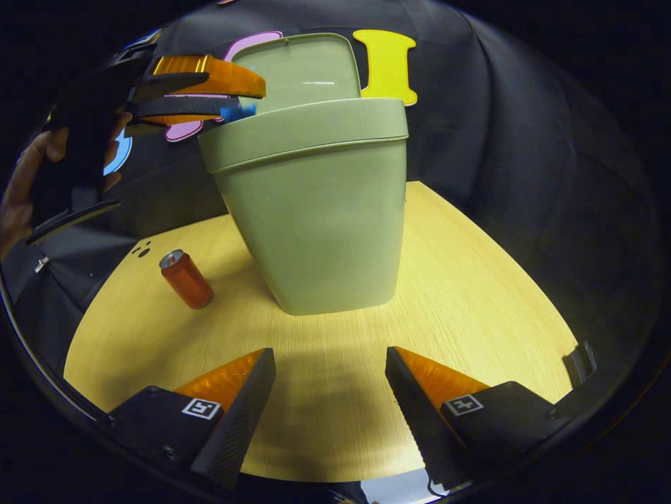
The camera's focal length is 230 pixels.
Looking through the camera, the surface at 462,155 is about 54.2 cm away.
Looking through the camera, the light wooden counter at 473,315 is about 25.4 cm away.
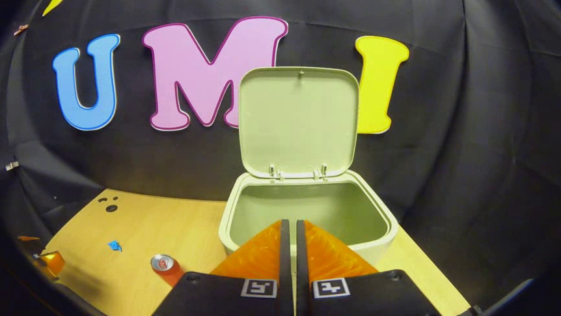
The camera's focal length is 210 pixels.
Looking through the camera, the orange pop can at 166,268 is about 30.5 cm away.
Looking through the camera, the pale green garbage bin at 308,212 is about 36.6 cm away.
